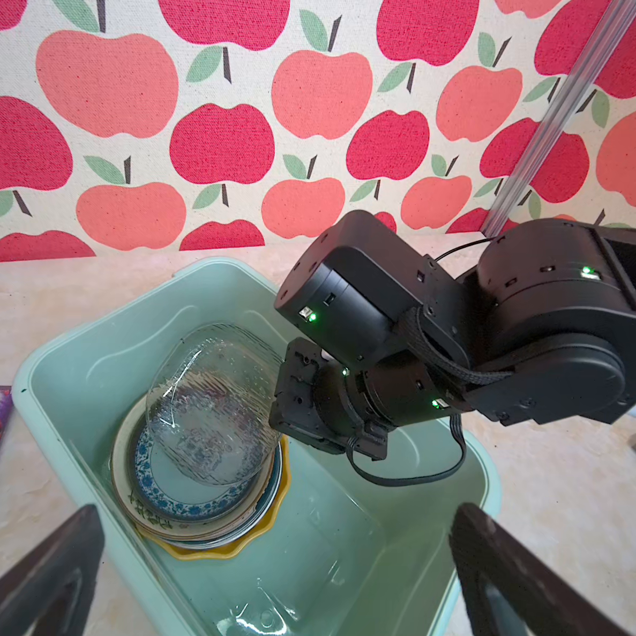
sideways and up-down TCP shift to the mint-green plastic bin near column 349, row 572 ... right 82 mm, down 333 mm
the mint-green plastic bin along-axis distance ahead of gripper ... 177 mm
